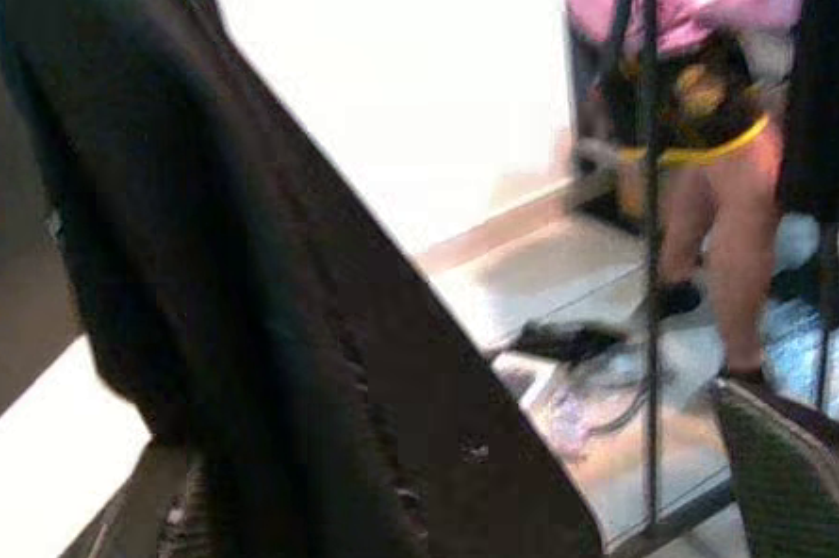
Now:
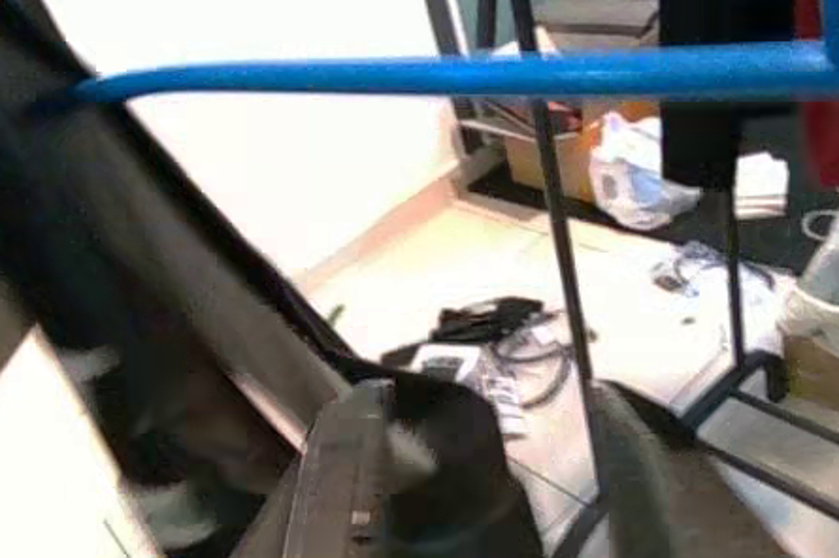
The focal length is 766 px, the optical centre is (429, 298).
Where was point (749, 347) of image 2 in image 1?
[830, 415]
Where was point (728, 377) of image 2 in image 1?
hidden
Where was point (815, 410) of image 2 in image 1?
out of view
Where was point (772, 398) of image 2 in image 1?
out of view
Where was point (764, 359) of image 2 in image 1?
out of view
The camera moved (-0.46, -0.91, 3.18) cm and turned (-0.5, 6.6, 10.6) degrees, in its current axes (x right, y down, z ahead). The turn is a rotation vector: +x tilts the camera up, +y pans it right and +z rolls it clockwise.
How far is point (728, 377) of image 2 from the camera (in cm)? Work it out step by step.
In image 1: hidden, so can't triangulate
Depth: about 105.6 cm
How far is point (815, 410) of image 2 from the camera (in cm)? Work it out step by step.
In image 1: out of view, so can't triangulate
Depth: about 109.8 cm
